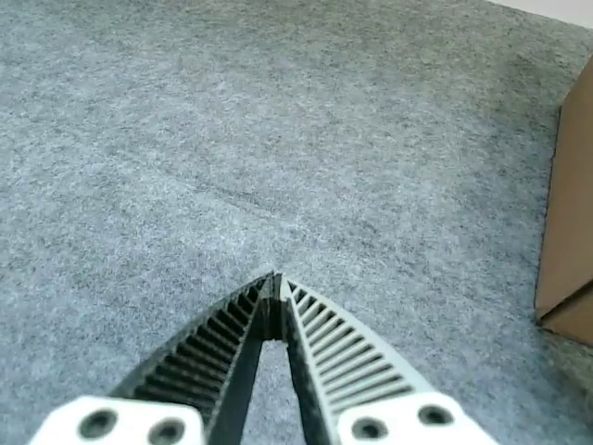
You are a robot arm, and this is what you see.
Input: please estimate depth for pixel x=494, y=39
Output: Its depth is about 32.8 cm.
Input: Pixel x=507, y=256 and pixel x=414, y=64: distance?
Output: Best guess: 16.1 cm.
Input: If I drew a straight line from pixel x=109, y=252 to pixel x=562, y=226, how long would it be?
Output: Somewhere around 21.8 cm.
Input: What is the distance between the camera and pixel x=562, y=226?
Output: About 20.2 cm.
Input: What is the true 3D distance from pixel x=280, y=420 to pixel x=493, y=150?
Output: It comes to 19.9 cm.
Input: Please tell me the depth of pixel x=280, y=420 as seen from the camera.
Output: Close to 16.4 cm.
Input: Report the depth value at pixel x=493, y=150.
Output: It's roughly 25.8 cm from the lens.
